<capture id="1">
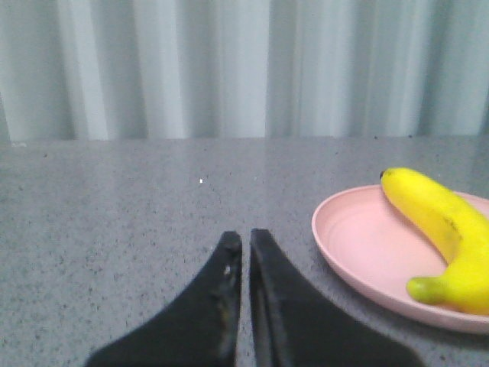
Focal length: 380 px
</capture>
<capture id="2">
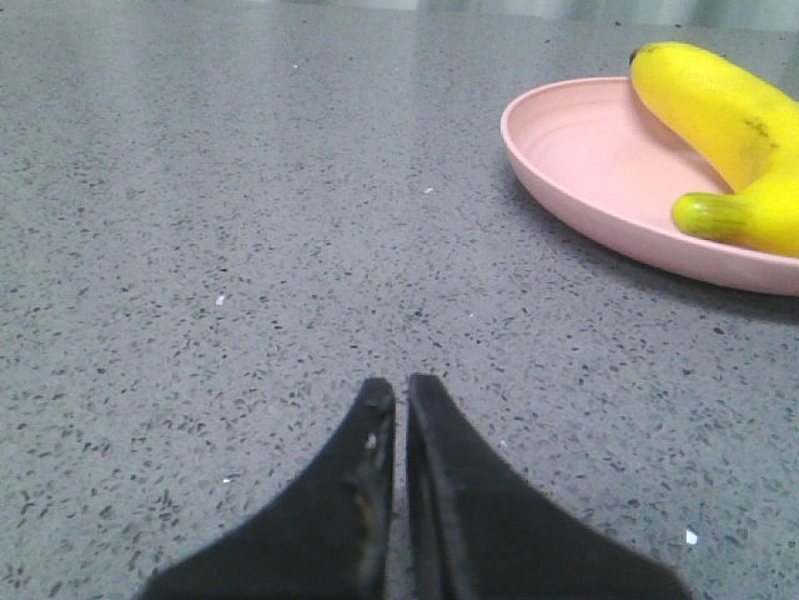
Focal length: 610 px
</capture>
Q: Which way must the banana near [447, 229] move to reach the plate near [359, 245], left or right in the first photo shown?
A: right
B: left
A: B
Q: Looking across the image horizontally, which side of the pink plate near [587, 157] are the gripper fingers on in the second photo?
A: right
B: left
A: B
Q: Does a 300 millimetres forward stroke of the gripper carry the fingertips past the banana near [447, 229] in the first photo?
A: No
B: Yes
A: B
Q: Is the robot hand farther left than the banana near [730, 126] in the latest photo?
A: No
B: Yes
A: B
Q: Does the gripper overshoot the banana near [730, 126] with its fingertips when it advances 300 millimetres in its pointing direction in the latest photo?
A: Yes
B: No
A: A
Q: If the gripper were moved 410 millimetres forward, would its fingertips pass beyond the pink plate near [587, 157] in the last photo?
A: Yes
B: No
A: A
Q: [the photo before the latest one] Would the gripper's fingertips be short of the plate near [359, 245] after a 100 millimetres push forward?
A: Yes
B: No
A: A
